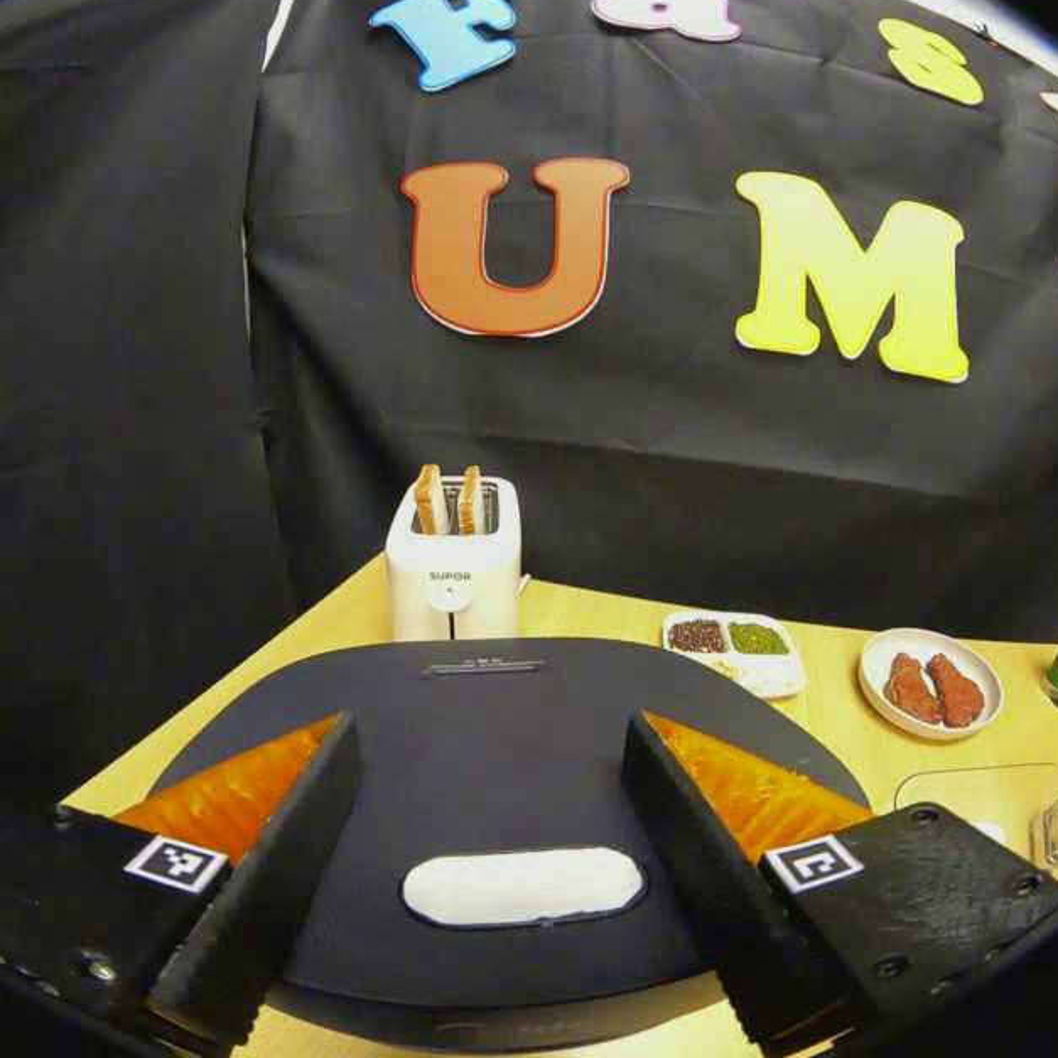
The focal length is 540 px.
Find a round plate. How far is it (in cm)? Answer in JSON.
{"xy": [913, 642], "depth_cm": 50.3}
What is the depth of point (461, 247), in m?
0.65
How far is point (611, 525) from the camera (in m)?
0.74
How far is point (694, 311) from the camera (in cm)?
61.4
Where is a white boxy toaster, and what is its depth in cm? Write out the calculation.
Pixel: (449, 569)
Endpoints: (387, 560), (520, 557)
Apparent span = √((520 - 387)² + (560 - 557)²) = 133 px
Actual span ≈ 10.9 cm
Depth = focal length · actual span / apparent span = 540 · 10.9 / 133 = 44.3 cm
